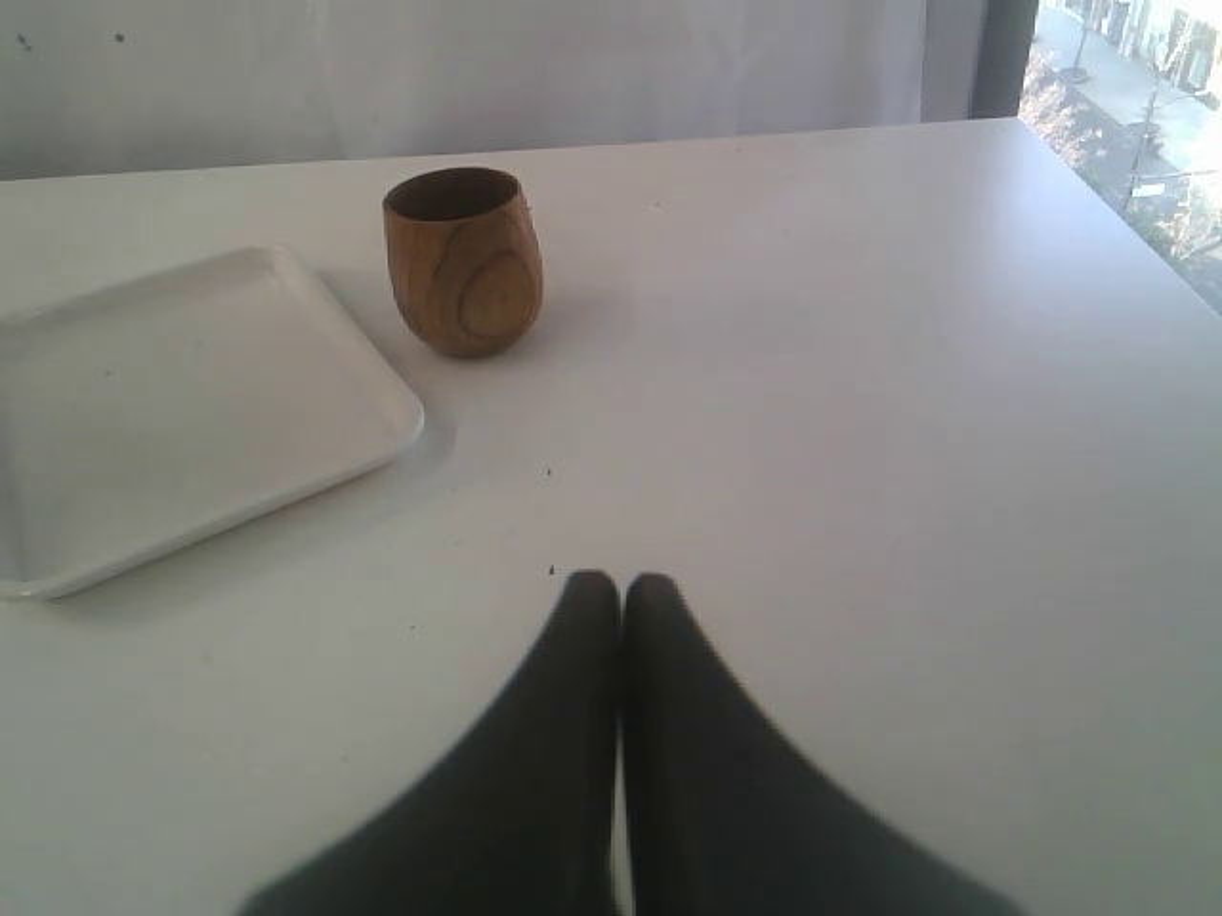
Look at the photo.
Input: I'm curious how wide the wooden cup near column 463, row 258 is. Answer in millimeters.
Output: 78 millimeters
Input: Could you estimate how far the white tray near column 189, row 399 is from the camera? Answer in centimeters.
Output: 48.1 centimeters
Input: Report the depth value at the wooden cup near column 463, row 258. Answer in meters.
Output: 0.467 meters
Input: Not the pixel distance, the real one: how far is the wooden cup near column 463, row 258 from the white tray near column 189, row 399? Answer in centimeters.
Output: 15.7 centimeters
